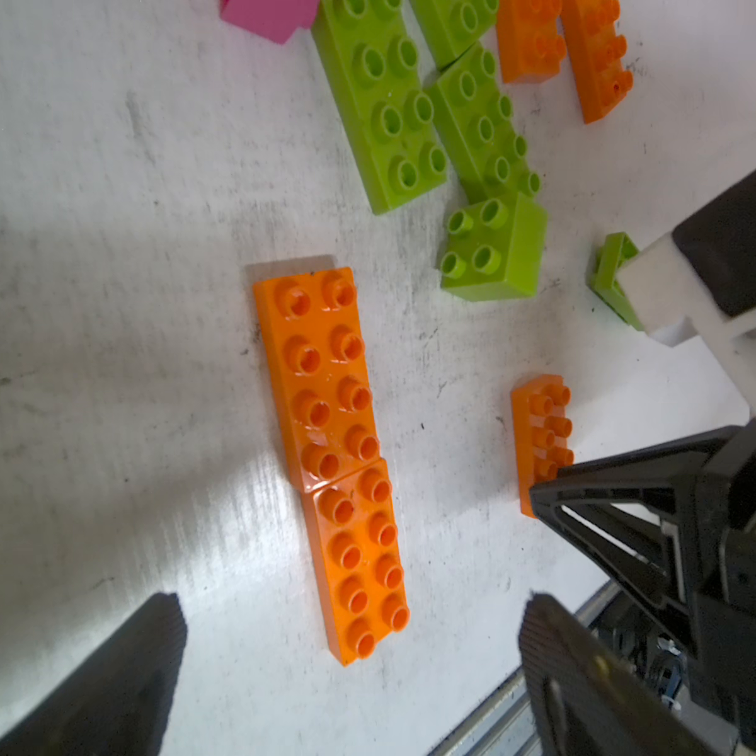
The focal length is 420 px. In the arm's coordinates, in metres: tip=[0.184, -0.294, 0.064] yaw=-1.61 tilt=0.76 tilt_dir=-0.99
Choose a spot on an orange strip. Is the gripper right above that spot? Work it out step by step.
Orange strip: pixel (332, 457)
Going straight down, the gripper lands at: (258, 540)
Offset right in the image ≈ 0.019 m
Offset up in the image ≈ 0.024 m
Image right, in the arm's axes = (cos(yaw), sin(yaw)) = (cos(-1.61), sin(-1.61)) = (-0.039, -0.999)
Image up, in the arm's axes = (-sin(yaw), cos(yaw)) = (0.999, -0.039)
Move = offset right * image right + offset up * image up = 0.019 * (-0.039, -0.999) + 0.024 * (0.999, -0.039) = (0.023, -0.020) m
Target = tip + move = (0.184, -0.294) + (0.023, -0.020) = (0.207, -0.314) m
Length of the move = sqrt(0.023^2 + (-0.020)^2) = 0.030 m
Lined up (within 0.02 m)? 0.030 >= 0.02, so no
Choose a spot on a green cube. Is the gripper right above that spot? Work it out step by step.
Green cube: pixel (490, 256)
Going straight down, the gripper lands at: (258, 540)
Offset right in the image ≈ 0.079 m
Offset up in the image ≈ 0.087 m
Image right, in the arm's axes = (cos(yaw), sin(yaw)) = (cos(-1.61), sin(-1.61)) = (-0.039, -0.999)
Image up, in the arm's axes = (-sin(yaw), cos(yaw)) = (0.999, -0.039)
Move = offset right * image right + offset up * image up = 0.079 * (-0.039, -0.999) + 0.087 * (0.999, -0.039) = (0.084, -0.082) m
Target = tip + move = (0.184, -0.294) + (0.084, -0.082) = (0.268, -0.376) m
Length of the move = sqrt(0.084^2 + (-0.082)^2) = 0.117 m
Lined up (within 0.02 m)? 0.117 >= 0.02, so no
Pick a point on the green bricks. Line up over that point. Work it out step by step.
Green bricks: pixel (379, 104)
Going straight down, the gripper lands at: (258, 540)
Offset right in the image ≈ 0.036 m
Offset up in the image ≈ 0.129 m
Image right, in the arm's axes = (cos(yaw), sin(yaw)) = (cos(-1.61), sin(-1.61)) = (-0.039, -0.999)
Image up, in the arm's axes = (-sin(yaw), cos(yaw)) = (0.999, -0.039)
Move = offset right * image right + offset up * image up = 0.036 * (-0.039, -0.999) + 0.129 * (0.999, -0.039) = (0.127, -0.041) m
Target = tip + move = (0.184, -0.294) + (0.127, -0.041) = (0.311, -0.335) m
Length of the move = sqrt(0.127^2 + (-0.041)^2) = 0.133 m
Lined up already (within 0.02 m)? 0.133 >= 0.02, so no
